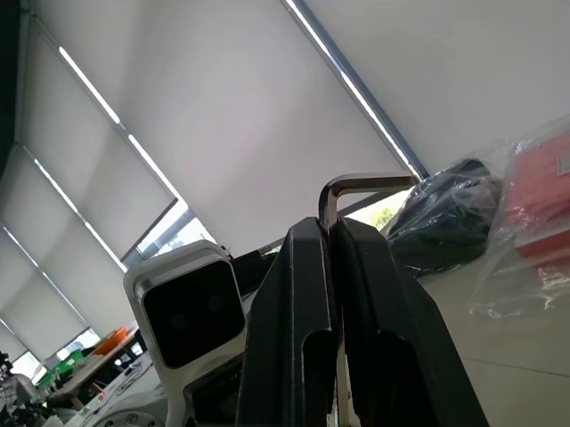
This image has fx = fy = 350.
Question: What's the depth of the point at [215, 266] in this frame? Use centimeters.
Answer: Close to 15.9 centimeters.

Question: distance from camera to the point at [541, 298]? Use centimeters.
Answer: Somewhere near 33.4 centimeters.

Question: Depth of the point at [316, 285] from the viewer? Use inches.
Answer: 2.6 inches from the camera.

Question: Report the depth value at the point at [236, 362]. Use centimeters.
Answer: Close to 16.5 centimeters.

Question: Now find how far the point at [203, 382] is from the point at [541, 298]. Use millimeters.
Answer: About 335 millimeters.

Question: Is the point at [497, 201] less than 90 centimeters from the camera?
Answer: yes

